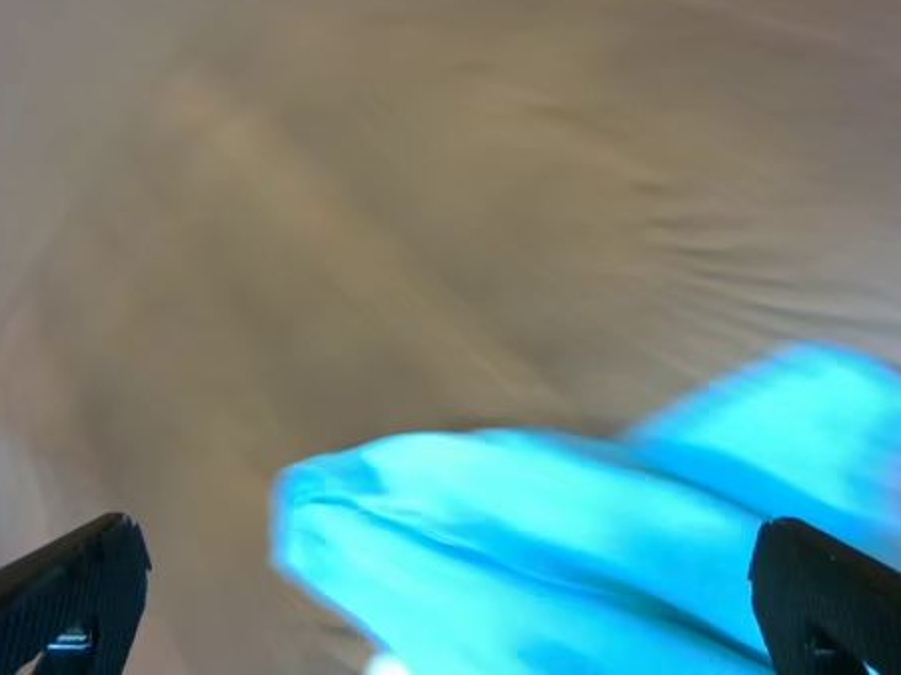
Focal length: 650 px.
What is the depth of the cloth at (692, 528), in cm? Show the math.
Physical size ≈ 27.0 cm
Edge pixels: (334, 609), (897, 482)
Size in the image = sqrt((897 - 334)^2 + (609 - 482)^2) = 577 px
Distance from the camera = focal length * physical size / size in the image = 650 * 27.0 / 577 = 30.4 cm
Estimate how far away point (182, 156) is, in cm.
55.0
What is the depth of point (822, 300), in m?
0.272
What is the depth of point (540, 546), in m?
0.301
